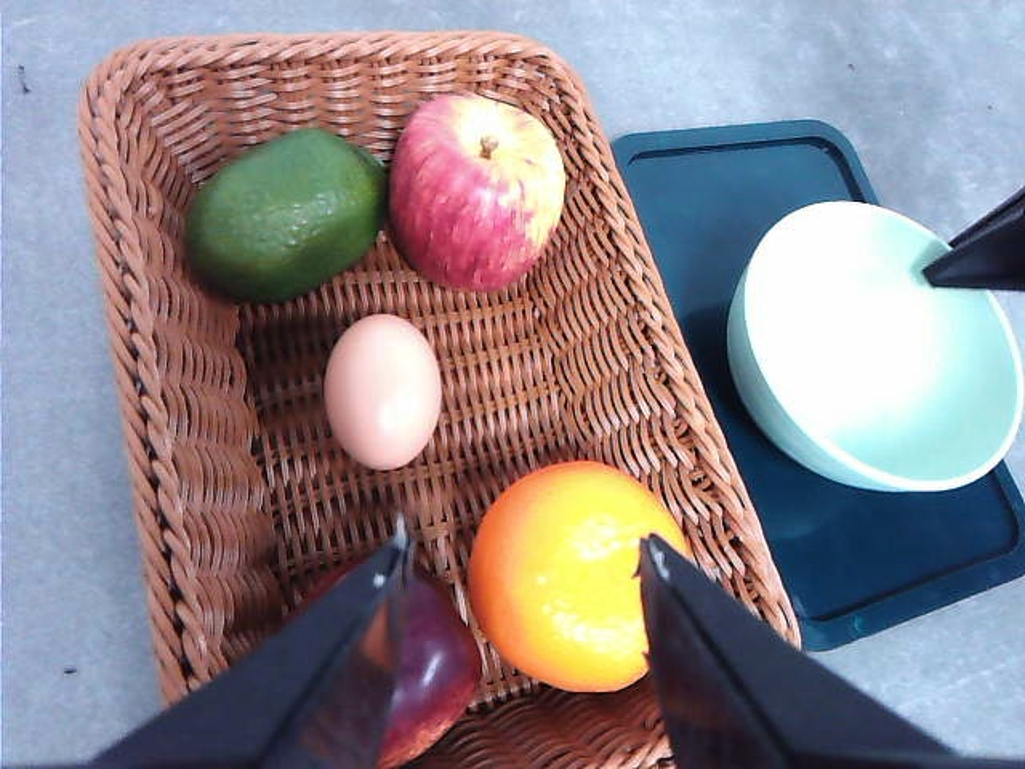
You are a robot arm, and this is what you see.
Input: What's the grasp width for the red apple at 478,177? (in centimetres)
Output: about 6.7 centimetres
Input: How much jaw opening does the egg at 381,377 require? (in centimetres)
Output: about 4.3 centimetres
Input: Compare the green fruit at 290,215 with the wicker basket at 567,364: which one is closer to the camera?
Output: the green fruit
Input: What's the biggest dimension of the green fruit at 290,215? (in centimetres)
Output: about 8.1 centimetres
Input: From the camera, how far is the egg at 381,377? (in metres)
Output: about 0.263 metres
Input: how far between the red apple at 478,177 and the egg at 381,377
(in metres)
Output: about 0.082 metres
